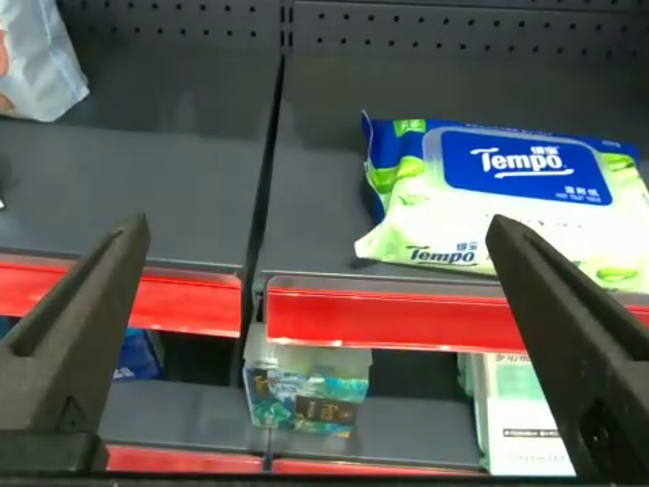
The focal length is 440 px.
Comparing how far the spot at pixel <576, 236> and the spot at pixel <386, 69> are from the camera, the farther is the spot at pixel <386, 69>.
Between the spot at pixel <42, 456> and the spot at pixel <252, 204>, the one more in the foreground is the spot at pixel <42, 456>.
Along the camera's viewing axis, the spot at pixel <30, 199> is 30.1 cm out.
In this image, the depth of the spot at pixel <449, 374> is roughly 67.6 cm.
